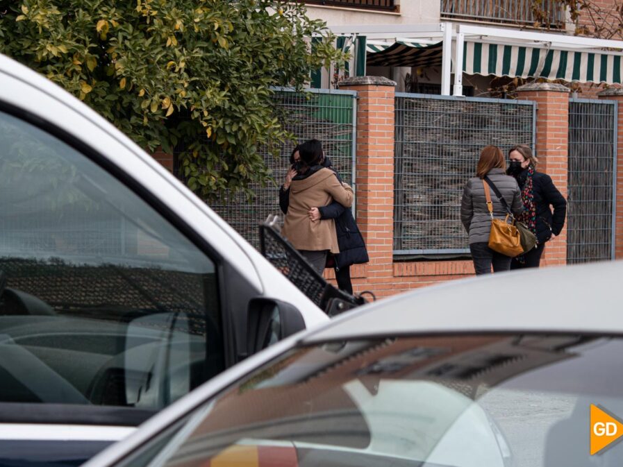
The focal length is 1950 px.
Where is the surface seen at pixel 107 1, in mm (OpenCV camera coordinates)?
(-1677, -1905, 16007)

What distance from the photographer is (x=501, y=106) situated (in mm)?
24231

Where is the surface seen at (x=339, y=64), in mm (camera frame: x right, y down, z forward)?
(274, -1662, 19205)

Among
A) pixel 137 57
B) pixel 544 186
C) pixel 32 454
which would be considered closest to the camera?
pixel 32 454

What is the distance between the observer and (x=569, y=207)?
2628 centimetres

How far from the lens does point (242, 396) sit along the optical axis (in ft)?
11.6

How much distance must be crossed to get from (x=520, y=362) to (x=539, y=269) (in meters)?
1.19

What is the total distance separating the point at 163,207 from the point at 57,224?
243mm

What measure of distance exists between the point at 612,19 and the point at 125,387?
32134mm

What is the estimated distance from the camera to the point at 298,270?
5180 millimetres

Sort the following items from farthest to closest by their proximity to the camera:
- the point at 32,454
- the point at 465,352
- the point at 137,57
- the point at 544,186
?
the point at 544,186, the point at 137,57, the point at 32,454, the point at 465,352

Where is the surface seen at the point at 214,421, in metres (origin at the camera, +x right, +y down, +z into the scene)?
(-0.18, 0.34, 3.51)

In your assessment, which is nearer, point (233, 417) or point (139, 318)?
point (233, 417)

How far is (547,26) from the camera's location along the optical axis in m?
33.5

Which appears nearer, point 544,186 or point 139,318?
point 139,318

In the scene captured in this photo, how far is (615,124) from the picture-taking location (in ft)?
89.0

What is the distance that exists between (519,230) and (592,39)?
9.04 meters

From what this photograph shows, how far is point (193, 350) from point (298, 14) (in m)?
16.5

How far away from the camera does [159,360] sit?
4.46 m

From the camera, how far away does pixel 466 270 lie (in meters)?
23.8

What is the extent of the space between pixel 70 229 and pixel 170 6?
1190 cm

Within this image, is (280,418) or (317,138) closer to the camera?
(280,418)

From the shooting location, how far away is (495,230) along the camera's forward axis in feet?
62.2
